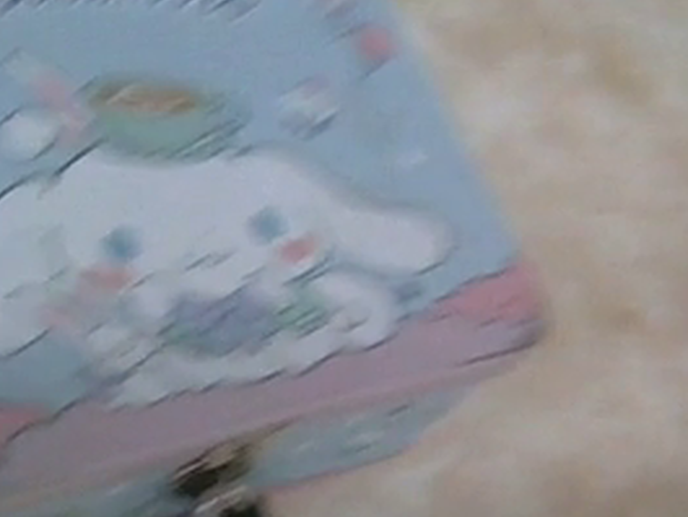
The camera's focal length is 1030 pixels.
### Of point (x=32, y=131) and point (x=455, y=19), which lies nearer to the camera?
Point (x=32, y=131)

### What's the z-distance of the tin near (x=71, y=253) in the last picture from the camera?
~8.5 in

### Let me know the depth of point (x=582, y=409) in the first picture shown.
~13.7 in

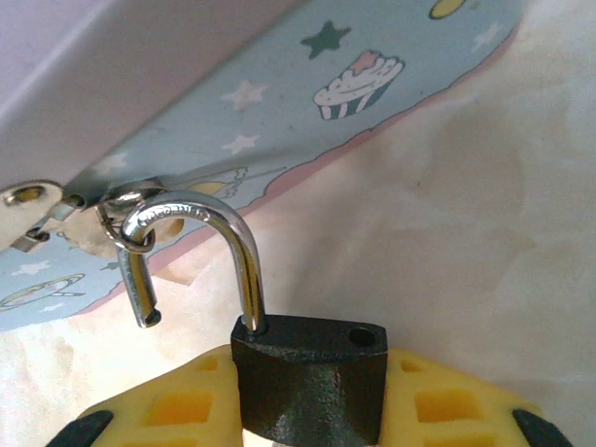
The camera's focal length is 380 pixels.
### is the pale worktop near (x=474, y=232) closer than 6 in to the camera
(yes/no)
Yes

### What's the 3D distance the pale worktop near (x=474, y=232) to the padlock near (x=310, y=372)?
~1.9 in

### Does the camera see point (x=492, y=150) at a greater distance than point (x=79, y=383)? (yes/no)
No

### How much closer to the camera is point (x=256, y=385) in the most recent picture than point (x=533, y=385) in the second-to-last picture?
10.5 in

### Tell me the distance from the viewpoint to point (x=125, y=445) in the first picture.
~7.8 in

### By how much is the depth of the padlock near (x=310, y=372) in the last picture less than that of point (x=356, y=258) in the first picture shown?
6.8 in

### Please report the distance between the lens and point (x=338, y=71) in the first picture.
~10.9 in

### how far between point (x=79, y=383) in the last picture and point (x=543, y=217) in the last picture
~6.4 in

